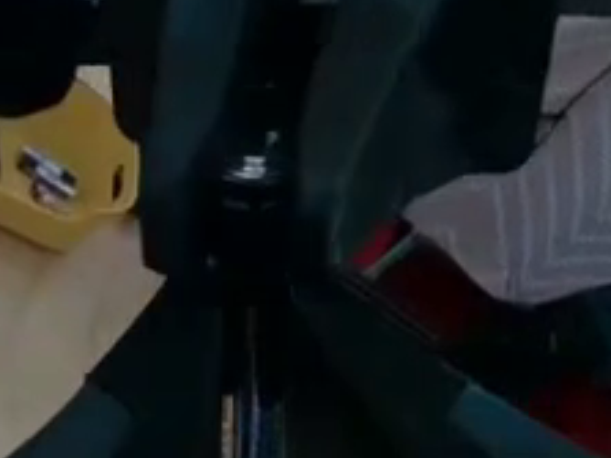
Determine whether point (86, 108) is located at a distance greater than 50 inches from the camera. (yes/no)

No

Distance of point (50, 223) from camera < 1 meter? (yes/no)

Yes

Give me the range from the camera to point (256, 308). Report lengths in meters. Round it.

0.10 meters

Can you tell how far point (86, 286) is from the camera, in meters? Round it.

0.55 meters

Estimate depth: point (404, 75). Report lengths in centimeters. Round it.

11 centimeters

